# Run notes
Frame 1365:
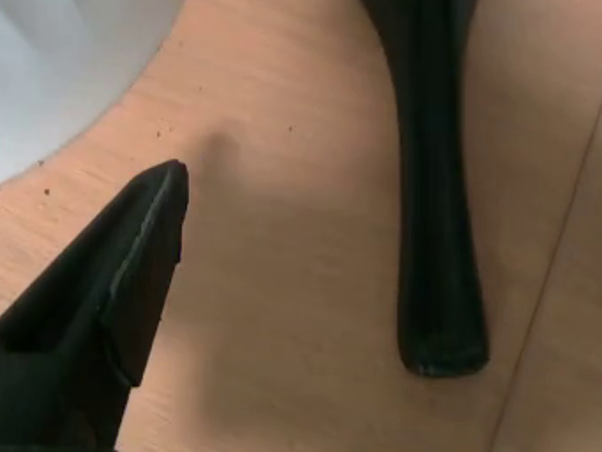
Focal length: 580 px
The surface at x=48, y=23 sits 0.14 m from the camera.
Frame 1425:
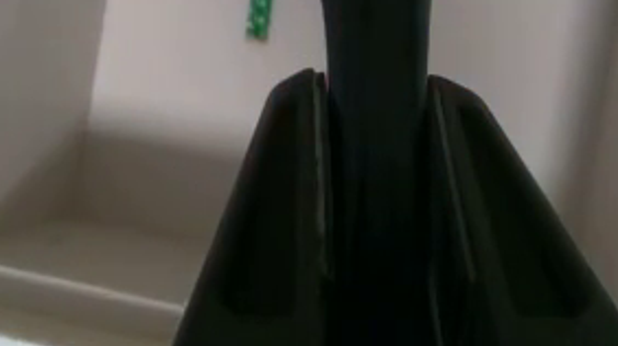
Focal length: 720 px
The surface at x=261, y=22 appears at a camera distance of 0.47 m.
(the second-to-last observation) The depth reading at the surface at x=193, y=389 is 0.17 m.
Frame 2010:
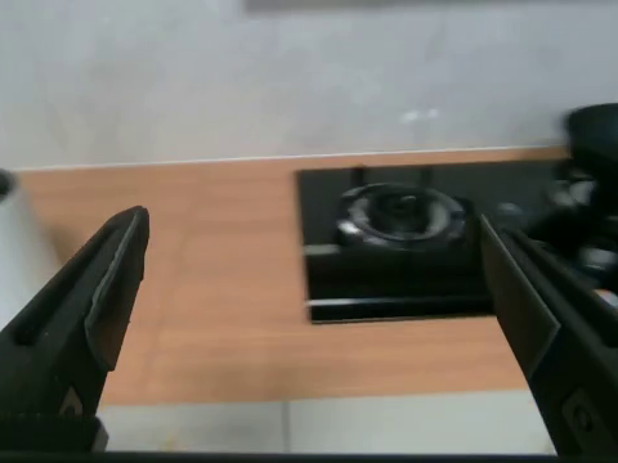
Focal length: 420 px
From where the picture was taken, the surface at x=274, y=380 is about 0.49 m away.
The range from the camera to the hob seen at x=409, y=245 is 0.70 m.
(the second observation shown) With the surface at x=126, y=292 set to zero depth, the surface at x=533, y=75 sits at 0.09 m.
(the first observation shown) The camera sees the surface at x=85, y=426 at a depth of 0.08 m.
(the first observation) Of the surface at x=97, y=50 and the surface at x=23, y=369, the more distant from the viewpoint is the surface at x=97, y=50.
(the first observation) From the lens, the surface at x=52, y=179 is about 0.18 m away.
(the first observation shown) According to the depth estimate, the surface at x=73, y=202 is 0.18 m from the camera.
